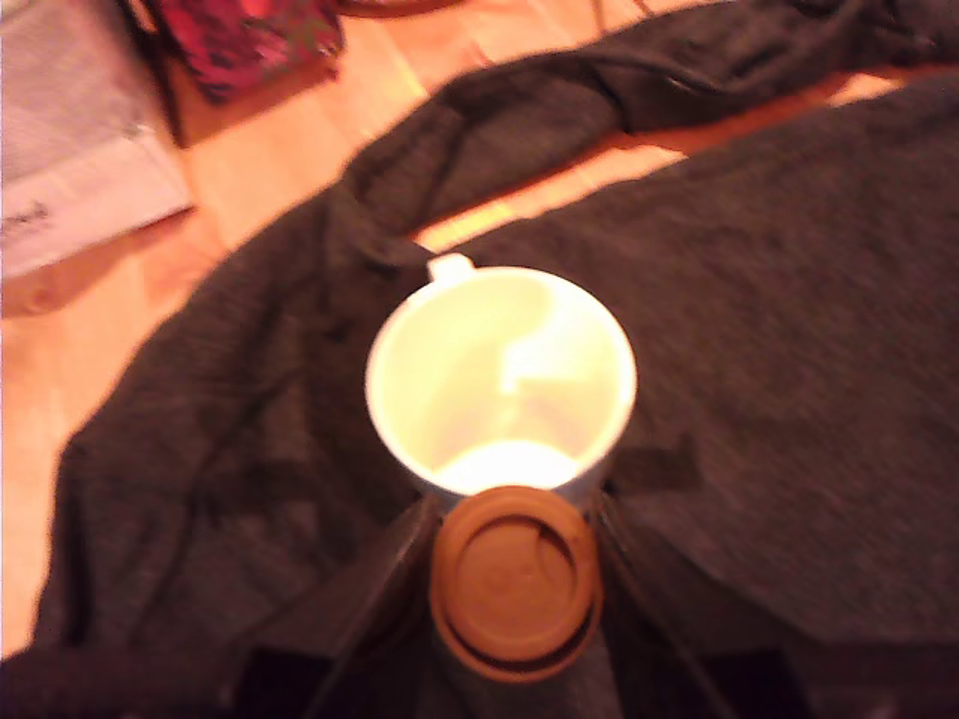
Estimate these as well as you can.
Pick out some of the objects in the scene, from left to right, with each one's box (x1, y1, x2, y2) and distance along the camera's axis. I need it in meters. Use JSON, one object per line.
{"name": "red patterned pouch", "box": [145, 0, 345, 100], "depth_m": 0.386}
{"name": "white mug", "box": [366, 255, 637, 511], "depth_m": 0.263}

